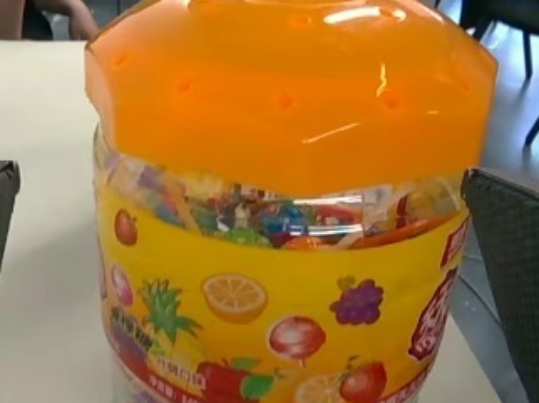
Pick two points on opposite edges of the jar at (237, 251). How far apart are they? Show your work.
Physical size ≈ 11.5 cm
Endpoints: (99, 251), (462, 251)
Size in pixels = 462 − 99 = 363 px
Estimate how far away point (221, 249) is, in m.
0.181
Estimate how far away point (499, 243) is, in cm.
9.3
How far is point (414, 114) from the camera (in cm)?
17.3
